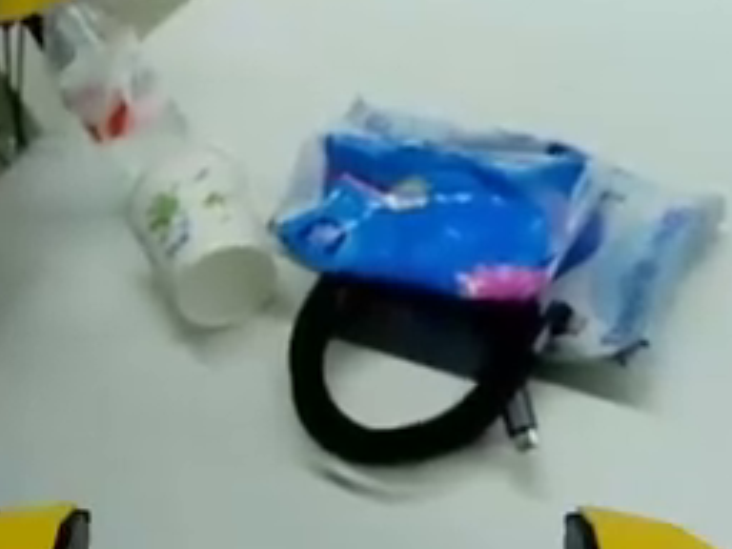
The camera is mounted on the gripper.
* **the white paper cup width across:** 59 mm
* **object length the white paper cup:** 97 mm
